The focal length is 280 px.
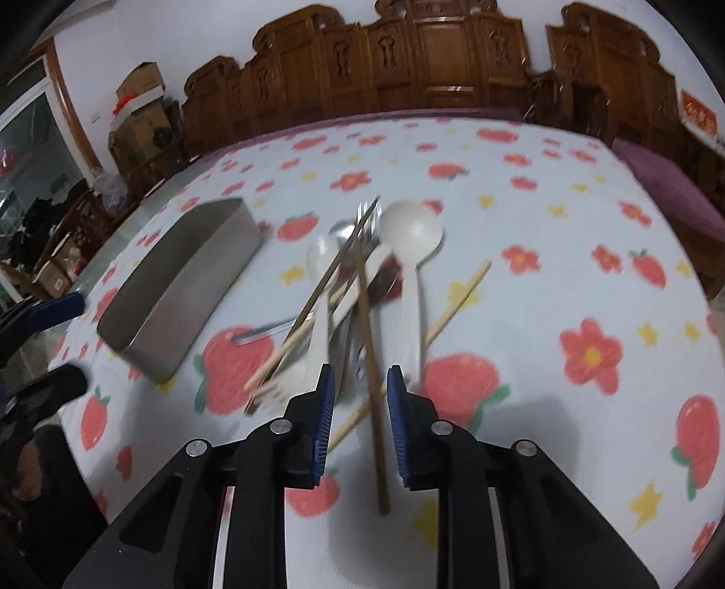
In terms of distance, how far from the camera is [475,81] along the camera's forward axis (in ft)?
2.560

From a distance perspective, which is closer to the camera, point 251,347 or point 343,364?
point 343,364

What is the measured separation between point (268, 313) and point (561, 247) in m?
0.264

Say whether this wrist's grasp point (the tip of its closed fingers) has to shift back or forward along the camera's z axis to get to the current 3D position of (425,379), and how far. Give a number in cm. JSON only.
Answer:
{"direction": "forward", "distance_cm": 3.2}

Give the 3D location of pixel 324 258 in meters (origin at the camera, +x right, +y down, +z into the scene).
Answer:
(-0.032, -0.041, 0.242)

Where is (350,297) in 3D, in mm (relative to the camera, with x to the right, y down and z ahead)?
(-7, -6, 192)

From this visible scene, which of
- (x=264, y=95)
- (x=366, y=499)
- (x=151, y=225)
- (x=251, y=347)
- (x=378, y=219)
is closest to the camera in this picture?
(x=366, y=499)

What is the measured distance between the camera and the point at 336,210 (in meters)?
0.304

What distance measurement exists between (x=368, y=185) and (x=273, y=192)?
15.6cm

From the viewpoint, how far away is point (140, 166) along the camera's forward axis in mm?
1242

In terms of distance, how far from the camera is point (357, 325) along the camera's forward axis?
0.194 metres

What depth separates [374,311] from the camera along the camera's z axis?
0.659 feet

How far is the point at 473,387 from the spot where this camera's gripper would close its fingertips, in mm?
69

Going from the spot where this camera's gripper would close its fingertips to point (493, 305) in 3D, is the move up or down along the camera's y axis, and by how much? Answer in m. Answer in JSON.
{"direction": "up", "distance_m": 0.037}

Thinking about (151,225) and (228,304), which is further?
(151,225)

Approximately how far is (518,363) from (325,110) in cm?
138.7

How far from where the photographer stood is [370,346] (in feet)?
0.562

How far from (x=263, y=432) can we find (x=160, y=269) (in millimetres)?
314

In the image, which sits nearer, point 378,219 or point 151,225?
point 378,219

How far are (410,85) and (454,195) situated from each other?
3.368ft

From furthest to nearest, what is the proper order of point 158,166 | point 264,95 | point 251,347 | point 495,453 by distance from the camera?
point 158,166 > point 264,95 > point 251,347 > point 495,453

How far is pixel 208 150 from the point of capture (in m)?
1.480

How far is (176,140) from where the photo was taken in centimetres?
138.2

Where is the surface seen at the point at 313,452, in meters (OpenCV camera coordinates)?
(-0.013, 0.042, 0.070)

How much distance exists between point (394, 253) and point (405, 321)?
2.52 inches

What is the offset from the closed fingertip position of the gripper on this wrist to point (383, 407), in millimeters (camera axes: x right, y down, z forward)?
(12, 23, 26)

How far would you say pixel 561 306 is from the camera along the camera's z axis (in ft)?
0.544
